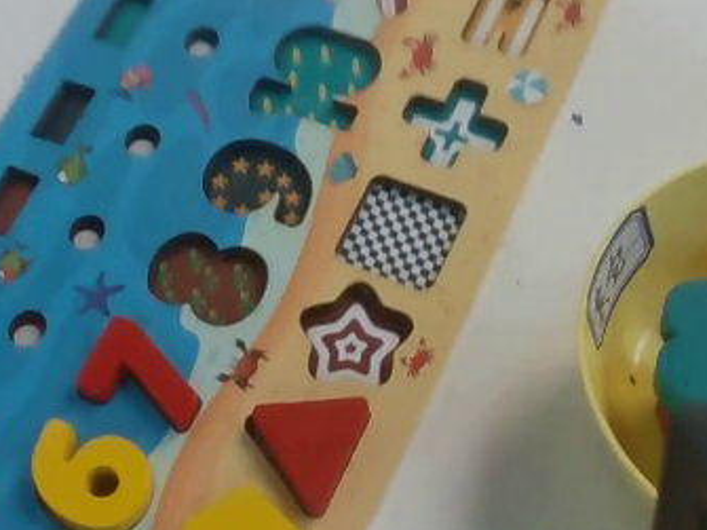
lens-to-spot at column 72, row 461 distance ... 37 cm
measured depth of the spot at column 629, row 123 ... 42 cm
point-to-point distance the spot at column 534, row 250–the spot at column 47, row 298 ... 16 cm
measured depth of the spot at column 492, row 91 ... 43 cm
depth at the spot at column 203, row 298 ... 41 cm
depth to the spot at column 534, row 250 ... 40 cm
camera-to-spot at column 47, row 298 distance ... 41 cm
